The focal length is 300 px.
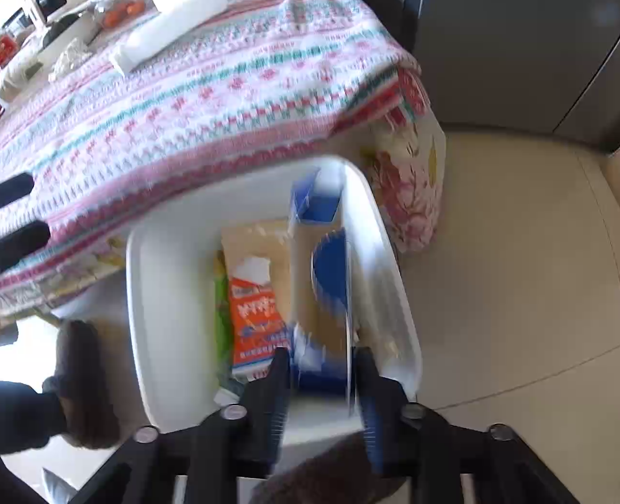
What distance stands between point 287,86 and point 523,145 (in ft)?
2.07

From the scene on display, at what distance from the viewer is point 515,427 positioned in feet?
1.20

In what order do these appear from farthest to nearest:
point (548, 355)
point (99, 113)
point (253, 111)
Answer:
point (548, 355) > point (99, 113) > point (253, 111)

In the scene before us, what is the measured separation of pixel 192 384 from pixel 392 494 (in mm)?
359

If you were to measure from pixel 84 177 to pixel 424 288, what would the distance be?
0.49 metres

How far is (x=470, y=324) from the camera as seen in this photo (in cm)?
43.0

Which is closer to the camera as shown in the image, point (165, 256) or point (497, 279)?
point (165, 256)

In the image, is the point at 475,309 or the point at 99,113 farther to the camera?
the point at 475,309

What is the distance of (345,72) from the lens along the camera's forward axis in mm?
200

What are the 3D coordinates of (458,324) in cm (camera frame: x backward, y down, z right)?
(-43.2, 11.6, 24.3)

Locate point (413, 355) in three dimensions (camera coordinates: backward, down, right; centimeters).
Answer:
(-19.1, 7.3, 7.3)

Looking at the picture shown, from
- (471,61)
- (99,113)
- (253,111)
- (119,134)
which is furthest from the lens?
(471,61)

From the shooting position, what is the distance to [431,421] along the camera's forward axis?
67 millimetres

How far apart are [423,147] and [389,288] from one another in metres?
0.17

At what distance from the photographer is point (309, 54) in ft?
0.75

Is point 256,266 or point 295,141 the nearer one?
point 295,141

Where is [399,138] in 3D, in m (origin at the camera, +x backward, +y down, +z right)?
(-0.258, -0.110, 0.083)

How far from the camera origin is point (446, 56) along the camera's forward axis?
1.172 ft

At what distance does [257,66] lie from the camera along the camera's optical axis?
23.3 cm

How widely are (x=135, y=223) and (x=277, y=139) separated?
0.16 m

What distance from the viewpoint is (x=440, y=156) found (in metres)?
0.35

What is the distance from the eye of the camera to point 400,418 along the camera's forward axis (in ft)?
0.24

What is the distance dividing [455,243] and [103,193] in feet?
1.66
